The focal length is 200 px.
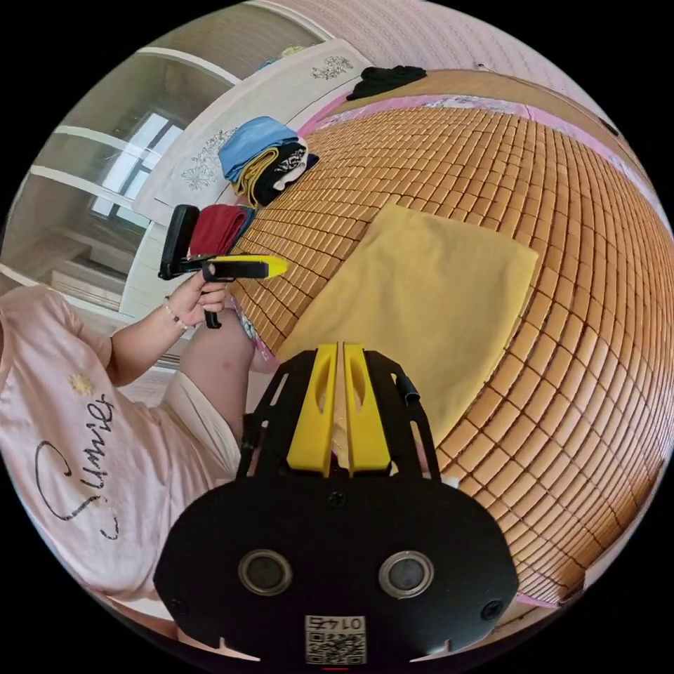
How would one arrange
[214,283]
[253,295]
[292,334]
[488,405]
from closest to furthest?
[488,405], [214,283], [292,334], [253,295]

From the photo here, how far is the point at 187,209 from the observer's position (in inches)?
6.87

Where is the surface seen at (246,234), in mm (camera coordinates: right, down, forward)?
(-323, -386, 601)

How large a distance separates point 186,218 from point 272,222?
1.230 feet

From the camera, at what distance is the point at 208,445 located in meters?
0.31

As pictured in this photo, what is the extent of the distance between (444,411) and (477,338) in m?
0.09

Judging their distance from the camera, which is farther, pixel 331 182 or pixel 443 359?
pixel 331 182

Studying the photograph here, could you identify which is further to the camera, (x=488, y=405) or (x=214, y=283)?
(x=214, y=283)

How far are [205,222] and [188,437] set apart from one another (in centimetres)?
81.4

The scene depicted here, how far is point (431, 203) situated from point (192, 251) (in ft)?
2.79

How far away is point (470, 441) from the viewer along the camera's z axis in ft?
0.53

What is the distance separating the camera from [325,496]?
44mm

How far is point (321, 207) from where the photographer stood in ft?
1.27

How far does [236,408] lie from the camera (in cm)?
42.5

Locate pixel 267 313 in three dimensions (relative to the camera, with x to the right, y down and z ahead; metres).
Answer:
(-0.144, -0.061, 0.391)

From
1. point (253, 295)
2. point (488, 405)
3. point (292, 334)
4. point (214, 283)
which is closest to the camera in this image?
point (488, 405)

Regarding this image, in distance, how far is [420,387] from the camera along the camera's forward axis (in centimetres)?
20.4

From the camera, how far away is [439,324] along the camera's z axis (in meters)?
0.21

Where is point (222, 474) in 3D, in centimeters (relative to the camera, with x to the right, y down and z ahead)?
(-20.9, 23.9, 27.7)

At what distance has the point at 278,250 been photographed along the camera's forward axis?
1.426 feet

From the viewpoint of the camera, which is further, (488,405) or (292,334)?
(292,334)

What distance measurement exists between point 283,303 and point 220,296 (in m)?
0.14

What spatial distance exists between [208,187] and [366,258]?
3.656 feet
